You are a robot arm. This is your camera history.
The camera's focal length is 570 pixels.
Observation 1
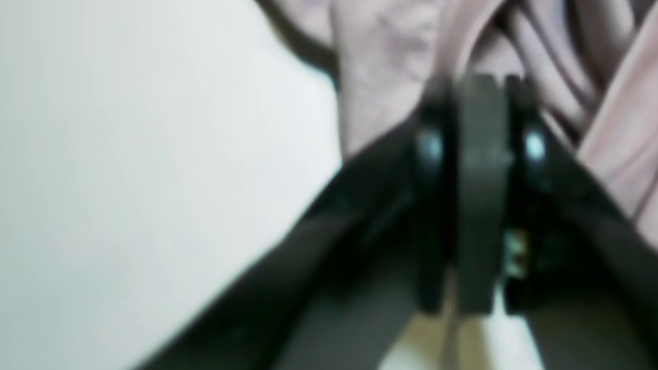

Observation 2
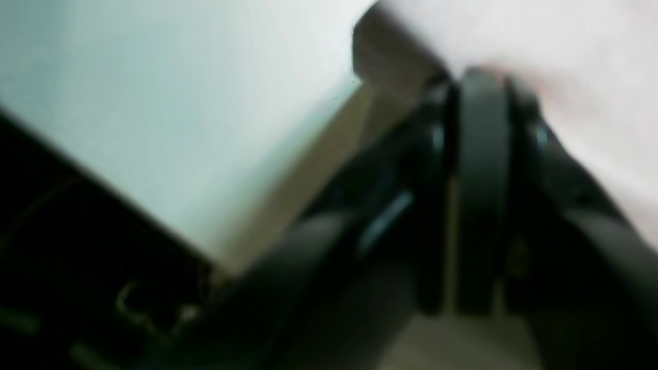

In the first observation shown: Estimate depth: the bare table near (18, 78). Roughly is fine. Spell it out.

Seventeen centimetres

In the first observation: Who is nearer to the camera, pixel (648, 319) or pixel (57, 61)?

Pixel (648, 319)

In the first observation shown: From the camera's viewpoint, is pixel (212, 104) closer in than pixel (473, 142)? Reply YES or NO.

NO

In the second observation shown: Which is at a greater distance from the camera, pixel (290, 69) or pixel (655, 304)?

Pixel (290, 69)

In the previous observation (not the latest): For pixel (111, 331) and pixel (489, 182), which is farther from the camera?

Pixel (111, 331)

